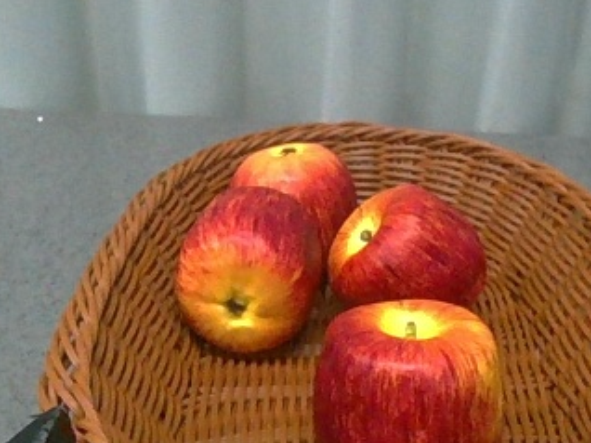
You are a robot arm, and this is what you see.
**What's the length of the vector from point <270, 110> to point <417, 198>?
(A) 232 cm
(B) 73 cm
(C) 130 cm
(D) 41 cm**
D

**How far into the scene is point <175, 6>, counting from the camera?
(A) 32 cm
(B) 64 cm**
B

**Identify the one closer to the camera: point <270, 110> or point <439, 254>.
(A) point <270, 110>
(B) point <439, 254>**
B

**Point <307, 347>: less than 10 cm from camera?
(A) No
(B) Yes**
A

